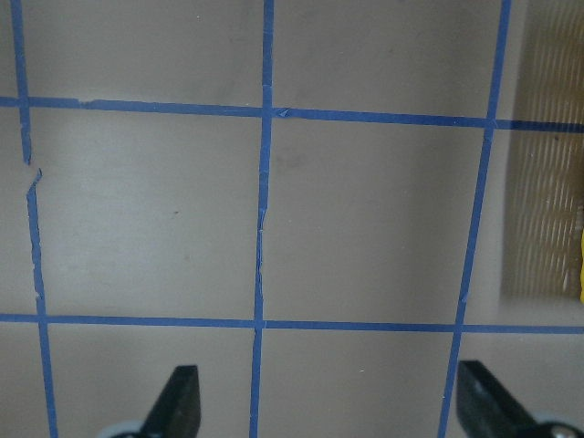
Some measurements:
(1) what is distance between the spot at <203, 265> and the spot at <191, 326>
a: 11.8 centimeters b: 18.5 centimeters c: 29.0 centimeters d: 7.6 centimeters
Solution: d
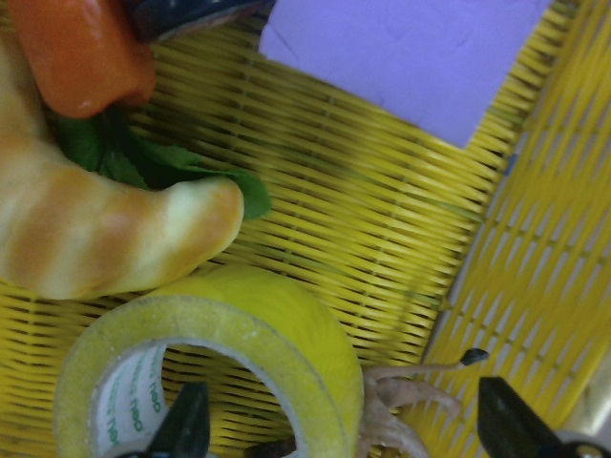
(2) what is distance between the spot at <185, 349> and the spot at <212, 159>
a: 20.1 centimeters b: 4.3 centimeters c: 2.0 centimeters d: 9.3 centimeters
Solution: d
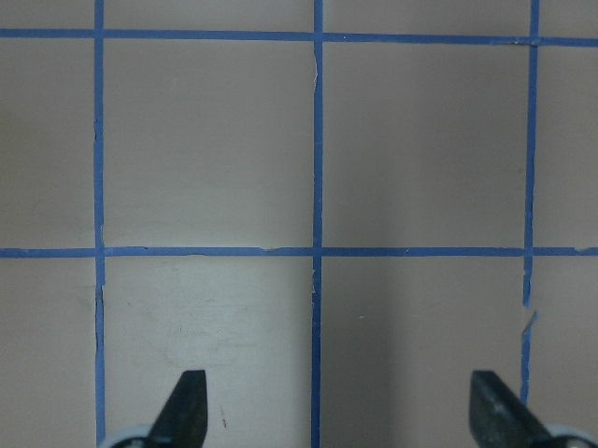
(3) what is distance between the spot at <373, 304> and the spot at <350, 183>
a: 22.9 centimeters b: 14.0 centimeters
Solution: b
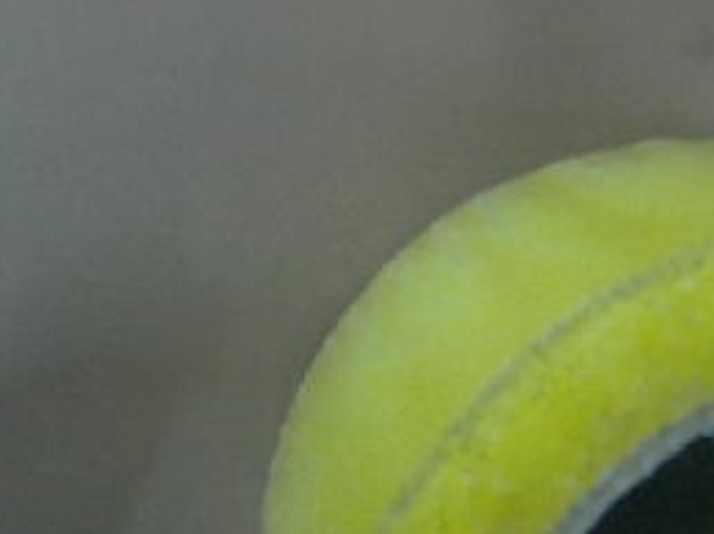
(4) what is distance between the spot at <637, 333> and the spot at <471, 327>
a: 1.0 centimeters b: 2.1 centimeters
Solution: b
